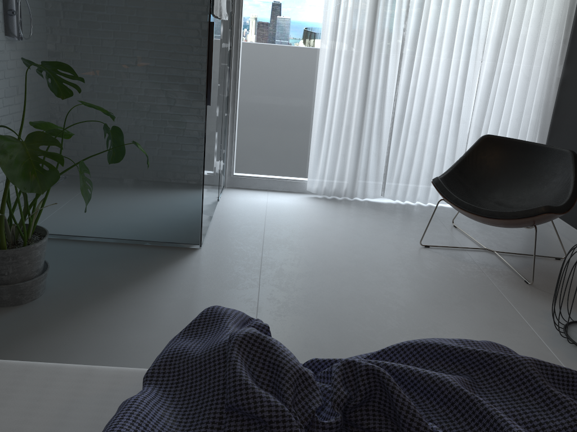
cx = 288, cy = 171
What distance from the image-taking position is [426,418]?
0.91 m

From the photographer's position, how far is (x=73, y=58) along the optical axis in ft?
8.53

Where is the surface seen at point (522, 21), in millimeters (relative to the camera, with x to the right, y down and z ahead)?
(1705, -1094, 3624)

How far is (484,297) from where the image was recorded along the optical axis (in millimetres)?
2592

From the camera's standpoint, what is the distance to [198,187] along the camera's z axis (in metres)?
2.80

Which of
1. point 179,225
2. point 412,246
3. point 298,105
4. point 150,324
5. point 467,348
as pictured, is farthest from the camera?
point 298,105

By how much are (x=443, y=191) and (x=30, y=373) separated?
242 cm

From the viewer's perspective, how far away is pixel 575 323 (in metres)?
2.41

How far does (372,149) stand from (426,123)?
18.2 inches

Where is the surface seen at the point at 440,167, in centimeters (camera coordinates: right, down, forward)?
(121, -3, 394)

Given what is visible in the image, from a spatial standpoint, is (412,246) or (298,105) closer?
(412,246)

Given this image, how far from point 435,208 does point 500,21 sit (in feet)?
5.17

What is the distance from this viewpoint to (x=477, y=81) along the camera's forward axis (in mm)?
3774

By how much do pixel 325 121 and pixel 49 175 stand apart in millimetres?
2421

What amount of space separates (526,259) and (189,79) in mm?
2331

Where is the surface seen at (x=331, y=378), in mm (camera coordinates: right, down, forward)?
(86, 418, 1002)

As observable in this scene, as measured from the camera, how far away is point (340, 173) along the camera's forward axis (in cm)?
396

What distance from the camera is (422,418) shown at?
858 mm

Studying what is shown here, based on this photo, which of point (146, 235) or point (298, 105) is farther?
point (298, 105)

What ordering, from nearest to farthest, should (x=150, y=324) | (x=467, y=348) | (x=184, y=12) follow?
(x=467, y=348)
(x=150, y=324)
(x=184, y=12)

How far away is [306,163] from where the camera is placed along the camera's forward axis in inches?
160

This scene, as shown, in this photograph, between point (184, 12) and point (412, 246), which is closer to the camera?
point (184, 12)

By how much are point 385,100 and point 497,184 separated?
1.04m
